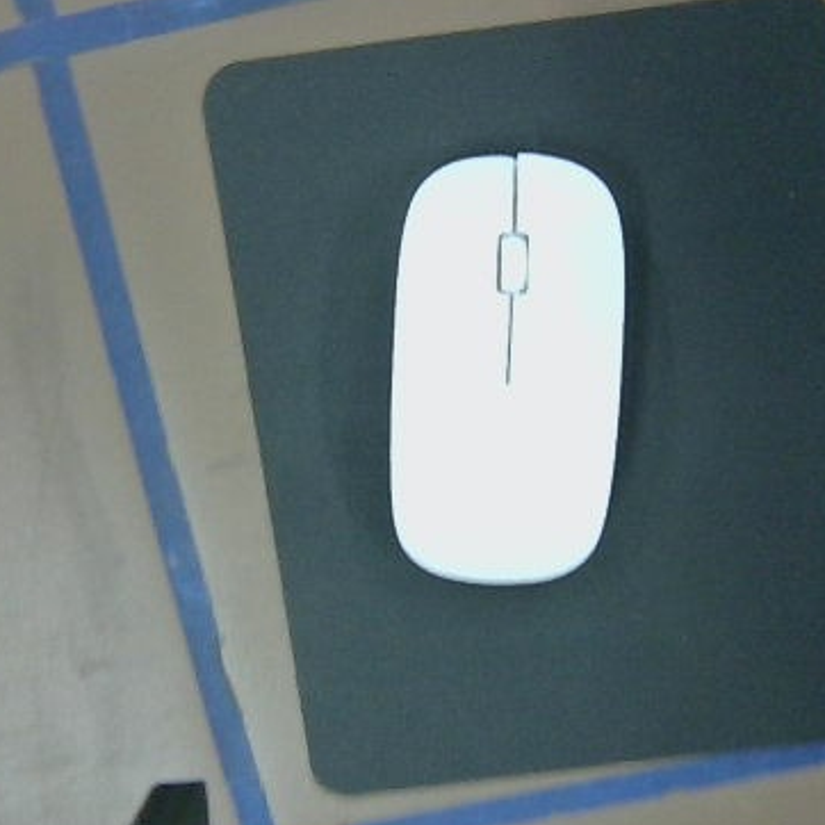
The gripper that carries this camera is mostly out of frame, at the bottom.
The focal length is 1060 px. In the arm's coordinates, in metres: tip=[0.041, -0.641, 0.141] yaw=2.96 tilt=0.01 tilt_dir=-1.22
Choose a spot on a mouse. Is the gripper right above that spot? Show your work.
Mouse: pixel (511, 256)
Spot straight below the gripper: (494, 583)
Gap right in the picture ≈ 0.004 m
Gap up in the picture ≈ 0.087 m
Picture right, in the arm's axes = (cos(yaw), sin(yaw)) = (cos(2.96), sin(2.96)) = (-0.984, 0.181)
Picture up, in the arm's axes = (-sin(yaw), cos(yaw)) = (-0.181, -0.984)
Move = gap right × picture right + gap up × picture up = 0.004 × (-0.984, 0.181) + 0.087 × (-0.181, -0.984) = (-0.020, -0.085) m
New position = tip + move = (0.041, -0.641) + (-0.020, -0.085) = (0.021, -0.726) m
Distance to move = √((-0.020)² + (-0.085)²) = 0.087 m
Lined up (within 0.02 m)? 0.087 ≥ 0.02, so no
